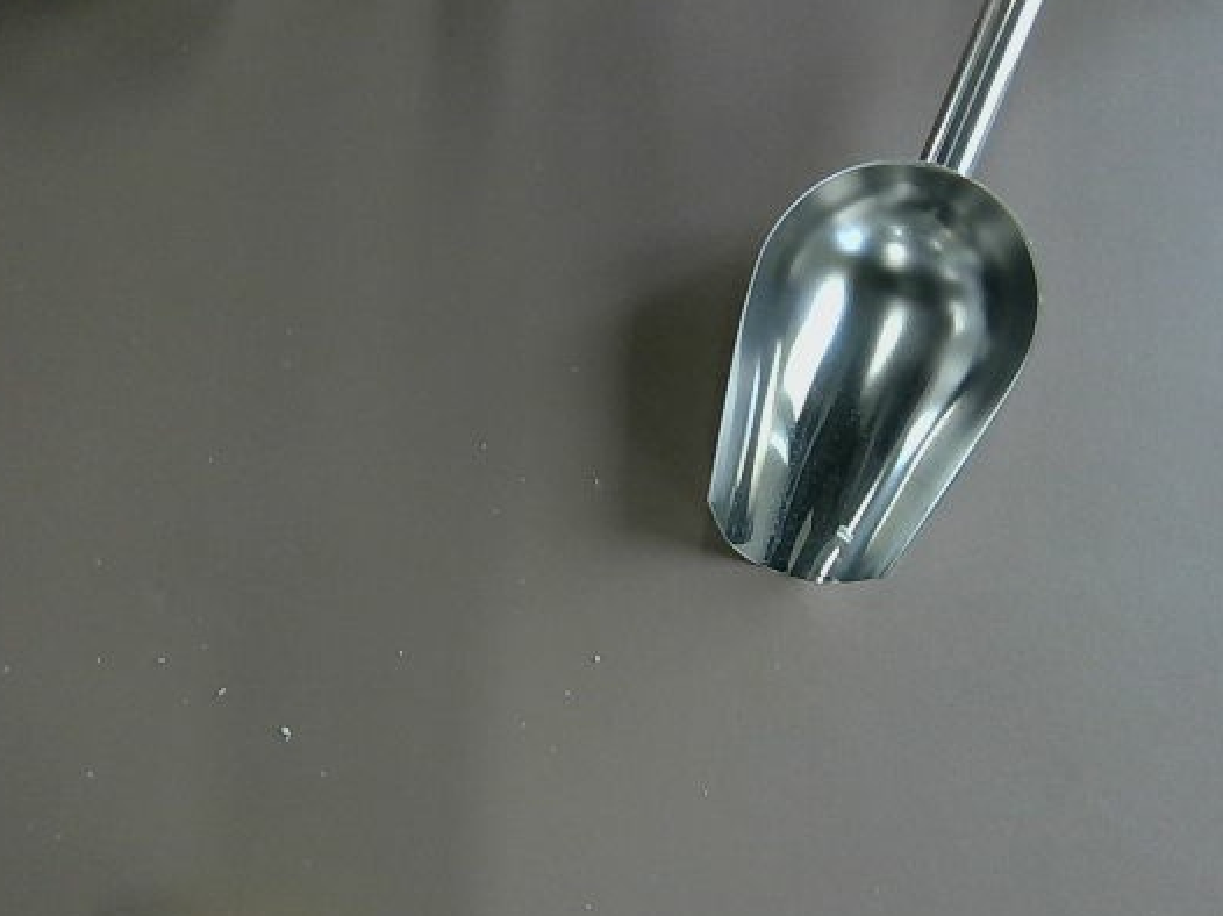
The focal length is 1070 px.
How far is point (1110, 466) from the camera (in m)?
0.404
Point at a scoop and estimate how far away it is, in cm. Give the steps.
Position in the image: (887, 319)
Edge pixels: (790, 206), (1033, 273)
Size in pixels = sqrt((1033 - 790)^2 + (273 - 206)^2) = 252 px
Physical size: about 8.5 cm
Distance = focal length * physical size / size in pixels = 1070 * 8.5 / 252 = 36.1 cm
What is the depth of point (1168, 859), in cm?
39.3
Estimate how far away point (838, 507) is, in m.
0.380
